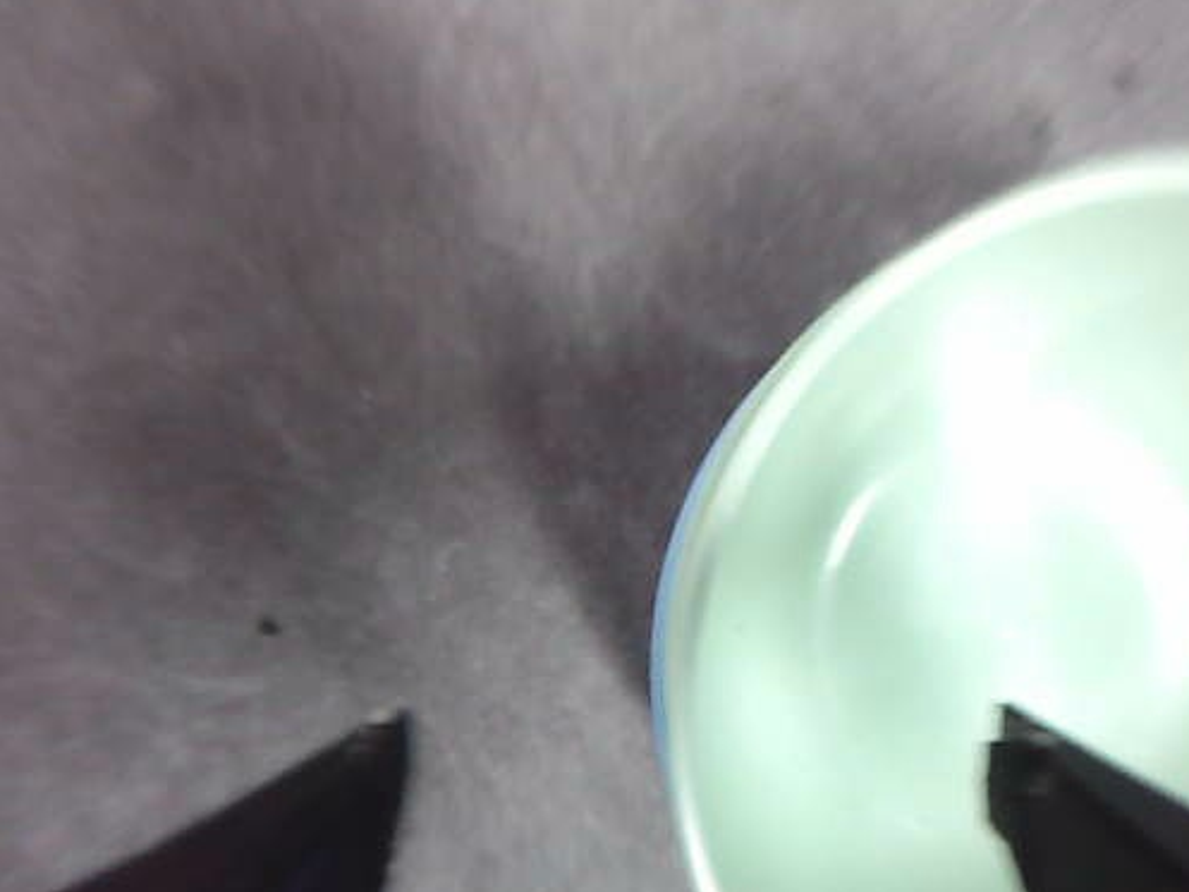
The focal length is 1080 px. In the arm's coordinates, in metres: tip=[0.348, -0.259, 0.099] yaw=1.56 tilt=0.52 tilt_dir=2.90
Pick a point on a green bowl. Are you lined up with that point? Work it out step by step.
Green bowl: at (1101, 465)
Spot straight below the gripper: (672, 732)
Error right in the picture ≈ 0.091 m
Error up in the picture ≈ 0.052 m
Picture right, in the arm's axes = (cos(yaw), sin(yaw)) = (cos(1.56), sin(1.56)) = (0.011, 1.000)
Picture up, in the arm's axes = (-sin(yaw), cos(yaw)) = (-1.000, 0.011)
Move = error right × picture right + error up × picture up = 0.091 × (0.011, 1.000) + 0.052 × (-1.000, 0.011) = (-0.051, 0.092) m
Target = tip + move = (0.348, -0.259) + (-0.051, 0.092) = (0.297, -0.167) m
Distance to move = √((-0.051)² + 0.092²) = 0.105 m
Lined up (within 0.02 m)? 0.105 ≥ 0.02, so no
